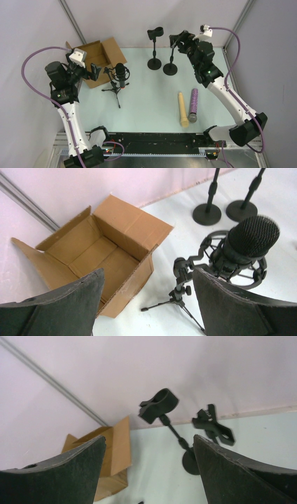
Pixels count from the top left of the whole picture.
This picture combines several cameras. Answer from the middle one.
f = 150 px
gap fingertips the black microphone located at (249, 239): 12.0 centimeters
